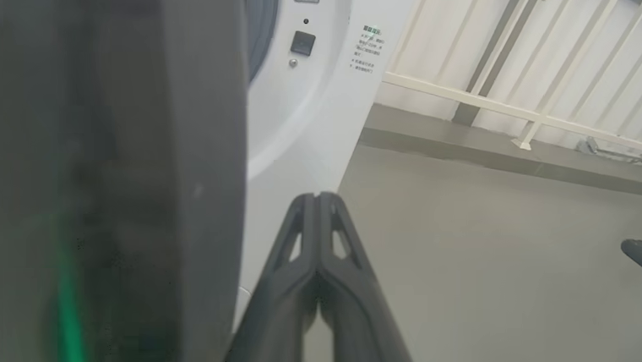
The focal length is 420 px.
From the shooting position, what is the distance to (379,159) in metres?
1.277

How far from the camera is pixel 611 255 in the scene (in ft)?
3.966

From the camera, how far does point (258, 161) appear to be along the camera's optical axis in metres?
0.450

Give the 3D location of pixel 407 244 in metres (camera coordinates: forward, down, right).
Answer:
(0.962, 0.143, 0.195)

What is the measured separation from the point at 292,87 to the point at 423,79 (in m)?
1.008

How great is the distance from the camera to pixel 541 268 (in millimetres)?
1048

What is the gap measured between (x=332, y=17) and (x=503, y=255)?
0.865 m

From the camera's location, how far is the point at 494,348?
785mm

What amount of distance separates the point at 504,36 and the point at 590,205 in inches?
27.56

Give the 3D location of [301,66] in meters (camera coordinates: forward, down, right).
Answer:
(0.409, -0.114, -0.019)

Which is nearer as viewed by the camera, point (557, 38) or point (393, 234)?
point (393, 234)

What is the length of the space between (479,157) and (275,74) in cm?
120.1

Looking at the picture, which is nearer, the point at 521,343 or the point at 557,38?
the point at 521,343

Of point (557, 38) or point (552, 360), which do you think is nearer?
point (552, 360)

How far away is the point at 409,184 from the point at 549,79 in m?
0.622

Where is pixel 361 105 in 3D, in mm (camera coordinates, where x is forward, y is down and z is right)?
(437, -80, 43)

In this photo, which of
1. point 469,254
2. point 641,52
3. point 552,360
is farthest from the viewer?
point 641,52

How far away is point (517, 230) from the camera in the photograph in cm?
116.9

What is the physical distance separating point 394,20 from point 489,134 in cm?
128.9

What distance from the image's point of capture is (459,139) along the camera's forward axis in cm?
143.7

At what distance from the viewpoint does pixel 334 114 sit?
17.23 inches

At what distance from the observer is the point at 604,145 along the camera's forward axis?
60.86 inches

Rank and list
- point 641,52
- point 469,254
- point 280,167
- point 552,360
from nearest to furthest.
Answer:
1. point 280,167
2. point 552,360
3. point 469,254
4. point 641,52
